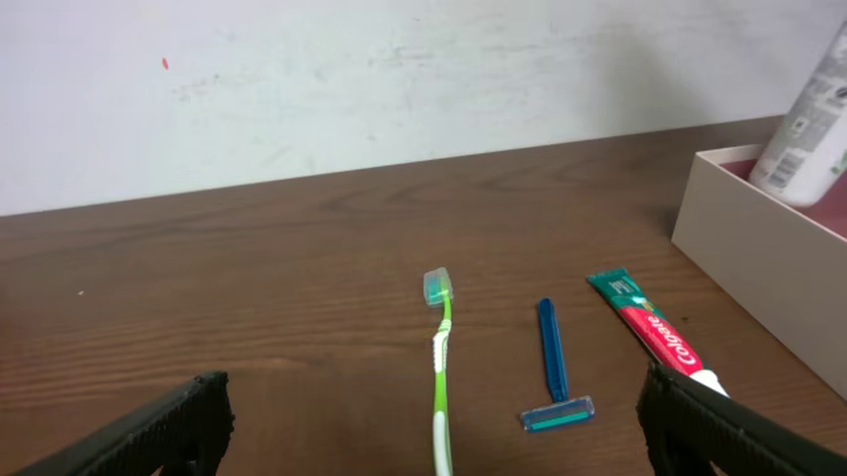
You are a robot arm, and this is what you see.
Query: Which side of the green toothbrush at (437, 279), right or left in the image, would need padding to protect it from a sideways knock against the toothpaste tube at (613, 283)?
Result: right
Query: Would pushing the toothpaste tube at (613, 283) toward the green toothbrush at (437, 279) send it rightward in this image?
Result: no
